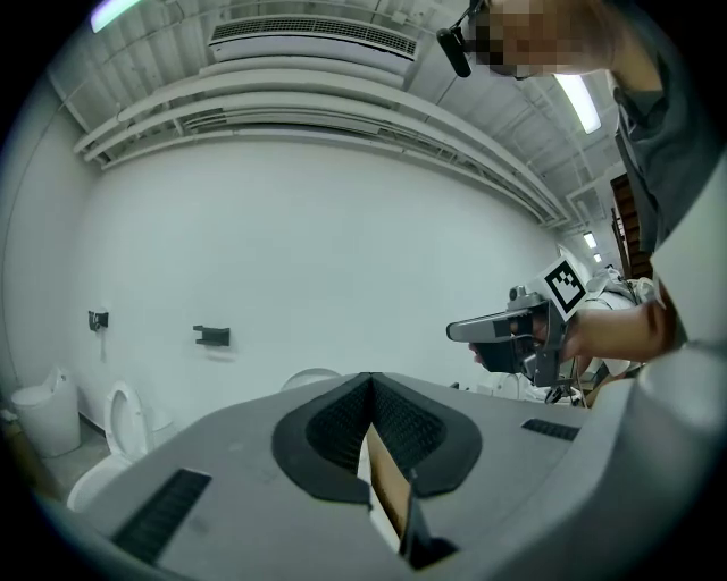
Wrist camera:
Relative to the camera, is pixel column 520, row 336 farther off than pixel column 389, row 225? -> nope
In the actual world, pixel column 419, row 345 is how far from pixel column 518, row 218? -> around 226.4 centimetres
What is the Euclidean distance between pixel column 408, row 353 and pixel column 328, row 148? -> around 155.7 centimetres
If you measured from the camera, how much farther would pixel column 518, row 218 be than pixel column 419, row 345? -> around 73.0 centimetres
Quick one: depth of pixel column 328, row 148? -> around 106.9 centimetres
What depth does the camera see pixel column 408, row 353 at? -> around 97.9 centimetres
